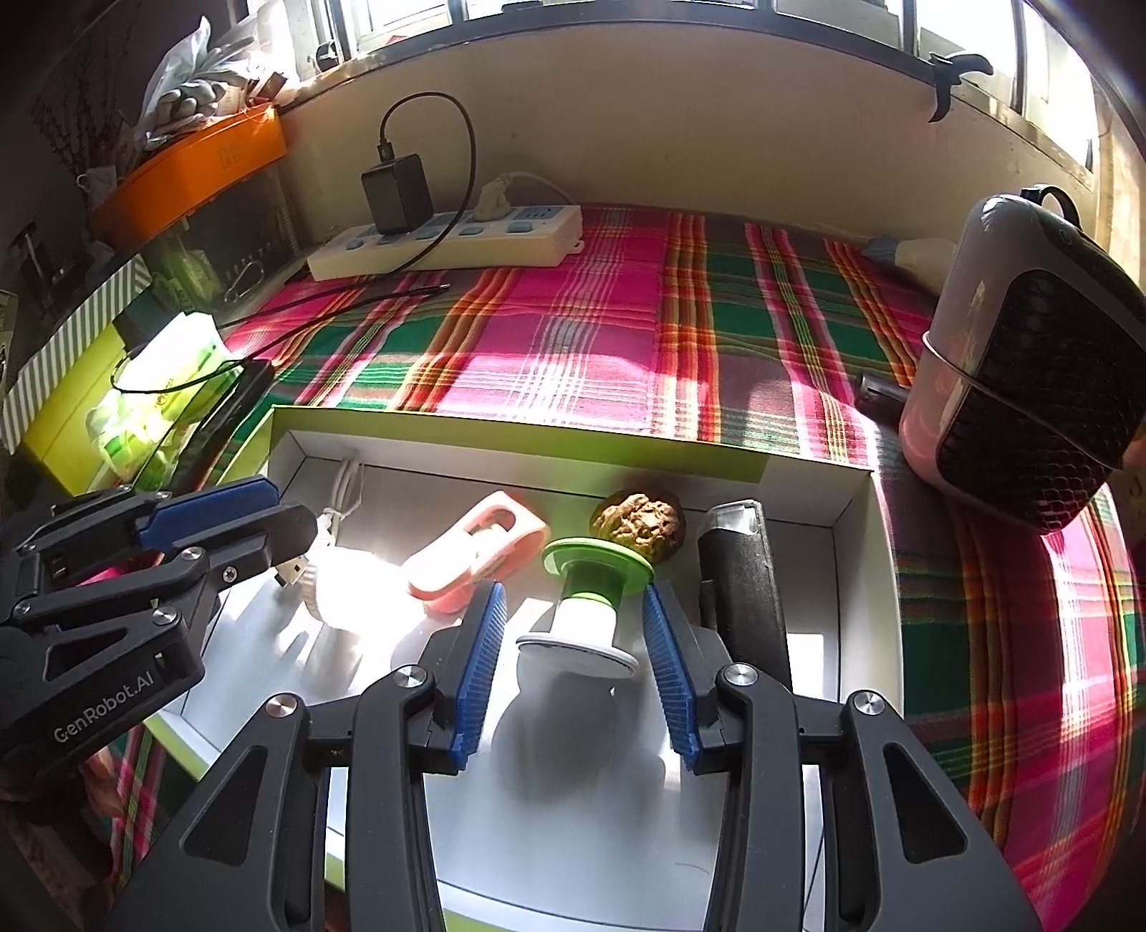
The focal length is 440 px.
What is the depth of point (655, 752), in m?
0.11
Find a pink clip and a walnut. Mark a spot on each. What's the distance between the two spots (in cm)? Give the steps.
Pink clip: at (499, 535), depth ≈ 13.3 cm
Walnut: at (638, 519), depth ≈ 12.7 cm
Offset across the image ≈ 4.2 cm
Depth offset = 13.3 - 12.7 = 0.6 cm
Total distance = √(offset across the image² + depth offset²) = √(4.2² + 0.6²) = 4.2 cm
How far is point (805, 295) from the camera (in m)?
0.25
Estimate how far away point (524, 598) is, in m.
0.14
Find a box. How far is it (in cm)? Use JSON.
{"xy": [574, 820], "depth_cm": 9.7}
